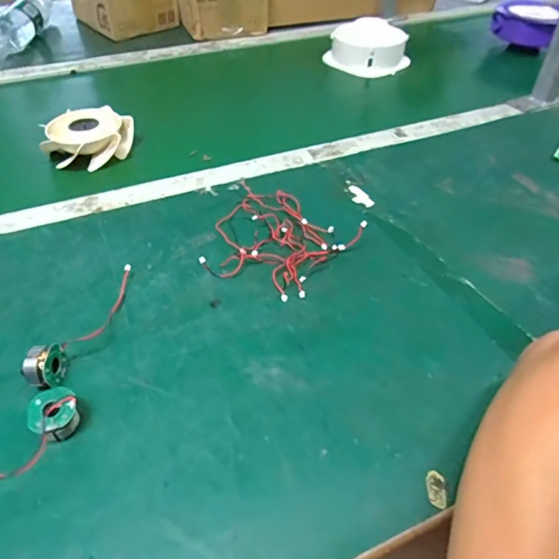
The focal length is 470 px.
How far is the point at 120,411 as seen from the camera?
351 mm

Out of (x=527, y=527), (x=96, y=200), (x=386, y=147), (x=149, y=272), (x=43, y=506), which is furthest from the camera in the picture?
(x=386, y=147)

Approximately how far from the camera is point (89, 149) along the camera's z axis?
571 millimetres

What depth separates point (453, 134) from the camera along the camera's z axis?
2.169 ft

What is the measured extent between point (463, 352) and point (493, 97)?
83.6cm

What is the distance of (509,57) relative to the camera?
3.083 feet

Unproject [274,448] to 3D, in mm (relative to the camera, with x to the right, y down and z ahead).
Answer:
(-4, 115, 331)

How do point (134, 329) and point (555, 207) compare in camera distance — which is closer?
point (134, 329)

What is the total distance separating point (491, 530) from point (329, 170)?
426mm

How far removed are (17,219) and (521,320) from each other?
0.51 m

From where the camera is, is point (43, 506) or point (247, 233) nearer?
point (43, 506)

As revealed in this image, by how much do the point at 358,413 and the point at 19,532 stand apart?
0.757 feet

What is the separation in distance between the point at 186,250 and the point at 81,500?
23.8 cm

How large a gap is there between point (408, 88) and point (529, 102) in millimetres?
355

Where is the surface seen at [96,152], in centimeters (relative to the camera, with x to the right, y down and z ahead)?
(-23.1, -16.1, 57.7)

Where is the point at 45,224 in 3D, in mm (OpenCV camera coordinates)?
(-249, -58, 490)

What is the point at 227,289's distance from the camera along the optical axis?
43.7cm

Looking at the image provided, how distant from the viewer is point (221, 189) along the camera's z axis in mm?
545

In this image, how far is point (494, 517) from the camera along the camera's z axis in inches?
10.01

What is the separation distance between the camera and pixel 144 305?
1.386 feet

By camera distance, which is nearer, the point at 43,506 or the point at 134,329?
the point at 43,506

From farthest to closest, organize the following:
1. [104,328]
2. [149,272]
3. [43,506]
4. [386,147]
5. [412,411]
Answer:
[386,147]
[149,272]
[104,328]
[412,411]
[43,506]

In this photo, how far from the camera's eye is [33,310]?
1.360 feet
